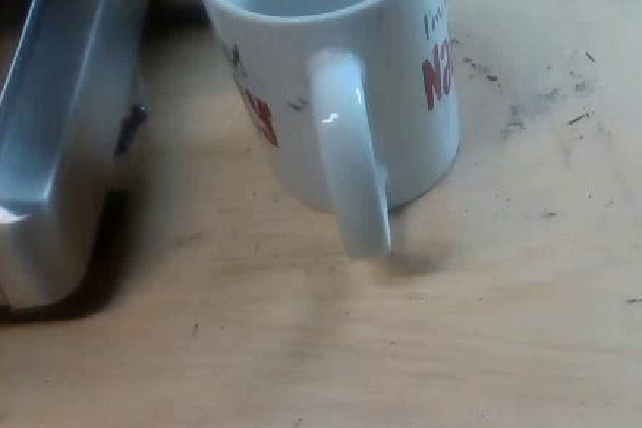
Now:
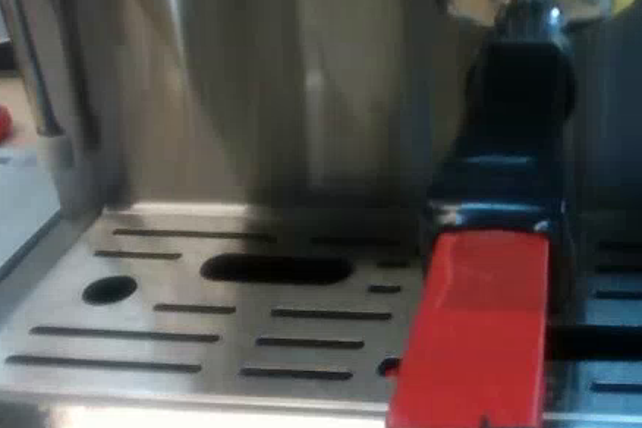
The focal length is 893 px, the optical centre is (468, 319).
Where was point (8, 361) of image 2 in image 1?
out of view
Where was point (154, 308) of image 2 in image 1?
out of view
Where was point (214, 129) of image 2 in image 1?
out of view
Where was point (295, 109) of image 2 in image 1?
out of view
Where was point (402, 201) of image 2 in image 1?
out of view
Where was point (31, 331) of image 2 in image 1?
out of view
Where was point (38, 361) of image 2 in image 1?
out of view
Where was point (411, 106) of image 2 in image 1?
out of view
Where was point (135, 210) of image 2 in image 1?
out of view
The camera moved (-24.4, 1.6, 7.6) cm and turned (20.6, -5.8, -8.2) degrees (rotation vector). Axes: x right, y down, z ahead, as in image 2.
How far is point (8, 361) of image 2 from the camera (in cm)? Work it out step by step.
Match in image 1: out of view, so can't triangulate
Depth ≈ 29.5 cm
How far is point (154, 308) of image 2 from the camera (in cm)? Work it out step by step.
Match in image 1: out of view, so can't triangulate
Depth ≈ 31.3 cm
